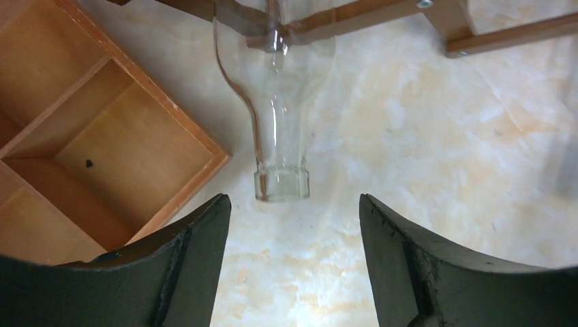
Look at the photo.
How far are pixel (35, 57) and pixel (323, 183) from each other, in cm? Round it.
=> 22
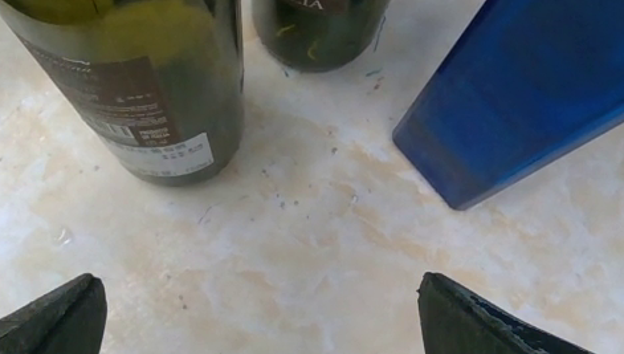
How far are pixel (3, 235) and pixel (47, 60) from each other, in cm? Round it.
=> 17
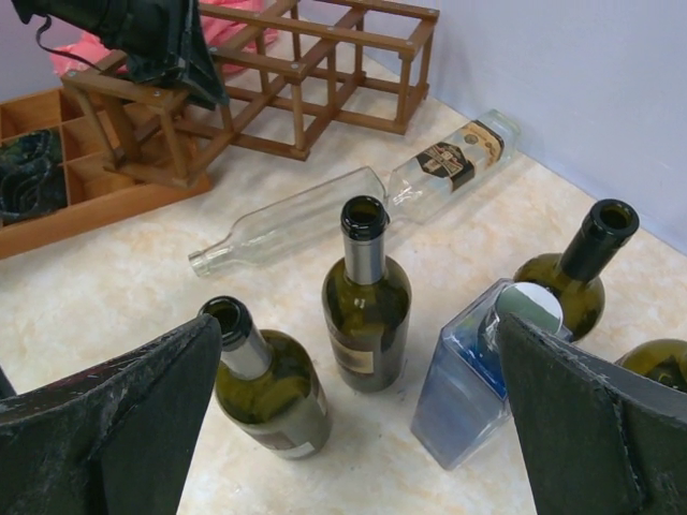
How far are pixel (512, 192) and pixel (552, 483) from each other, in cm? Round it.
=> 60
